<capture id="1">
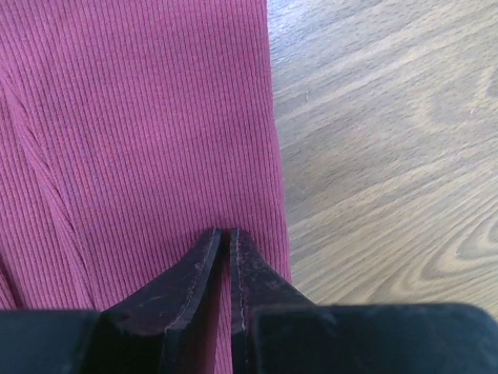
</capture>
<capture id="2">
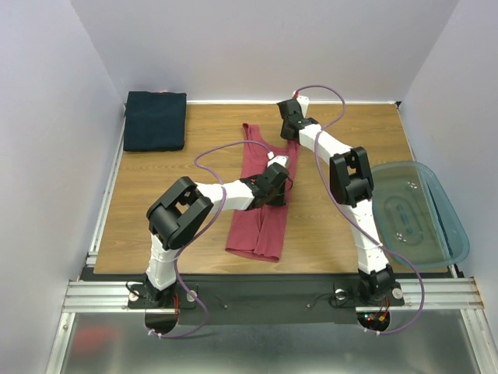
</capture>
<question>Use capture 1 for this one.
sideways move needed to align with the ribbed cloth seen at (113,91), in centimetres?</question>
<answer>left: 3.4</answer>
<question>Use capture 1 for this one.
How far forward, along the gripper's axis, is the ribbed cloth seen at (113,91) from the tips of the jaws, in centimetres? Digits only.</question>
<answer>2.4</answer>
